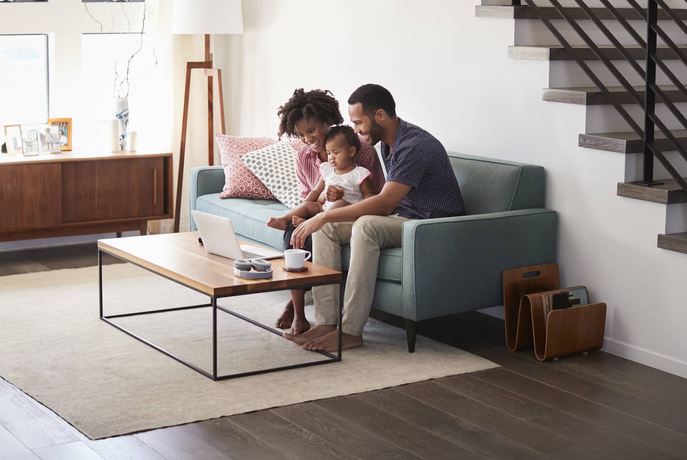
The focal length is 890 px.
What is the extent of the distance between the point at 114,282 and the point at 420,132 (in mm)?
1968

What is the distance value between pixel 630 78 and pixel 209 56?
288 cm

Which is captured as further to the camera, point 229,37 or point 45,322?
point 229,37

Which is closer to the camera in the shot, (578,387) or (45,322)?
(578,387)

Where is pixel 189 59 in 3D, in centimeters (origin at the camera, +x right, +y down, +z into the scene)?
(-103, -114, 597)

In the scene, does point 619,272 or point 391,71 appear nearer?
point 619,272

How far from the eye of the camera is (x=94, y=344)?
12.0 ft

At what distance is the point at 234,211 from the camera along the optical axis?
4.64 metres

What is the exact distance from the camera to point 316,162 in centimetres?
418

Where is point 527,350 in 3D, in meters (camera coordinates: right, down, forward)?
(0.76, 0.50, 3.68)

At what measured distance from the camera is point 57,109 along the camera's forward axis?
572cm

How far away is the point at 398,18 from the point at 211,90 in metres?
1.75

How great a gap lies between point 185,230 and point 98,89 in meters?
1.09

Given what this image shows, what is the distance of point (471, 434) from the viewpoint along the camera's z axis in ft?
9.13

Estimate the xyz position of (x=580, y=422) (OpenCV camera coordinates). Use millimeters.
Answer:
(769, 625, 2896)

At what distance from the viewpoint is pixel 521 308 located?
3590 millimetres

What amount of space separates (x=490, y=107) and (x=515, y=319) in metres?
1.07

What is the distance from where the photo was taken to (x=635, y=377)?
11.1ft

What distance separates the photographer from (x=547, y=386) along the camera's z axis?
324cm

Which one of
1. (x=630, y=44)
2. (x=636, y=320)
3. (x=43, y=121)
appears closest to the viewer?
(x=636, y=320)

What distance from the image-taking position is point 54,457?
2561 millimetres

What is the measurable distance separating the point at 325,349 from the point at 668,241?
54.4 inches

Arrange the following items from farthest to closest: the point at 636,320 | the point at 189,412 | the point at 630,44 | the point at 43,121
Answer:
1. the point at 43,121
2. the point at 630,44
3. the point at 636,320
4. the point at 189,412
